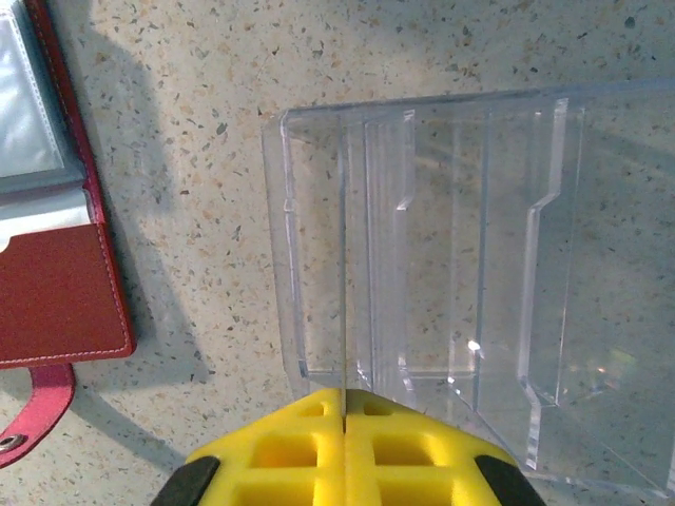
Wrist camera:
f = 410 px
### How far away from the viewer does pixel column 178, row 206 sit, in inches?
The camera is 6.5 inches from pixel column 178, row 206.

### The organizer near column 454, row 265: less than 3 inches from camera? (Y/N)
N

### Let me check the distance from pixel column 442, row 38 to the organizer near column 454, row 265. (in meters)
They're about 0.081 meters apart.

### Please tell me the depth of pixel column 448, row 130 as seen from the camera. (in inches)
I'd say 5.7 inches.

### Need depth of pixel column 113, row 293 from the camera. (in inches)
Maybe 6.7 inches.

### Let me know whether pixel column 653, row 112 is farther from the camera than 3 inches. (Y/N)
Y

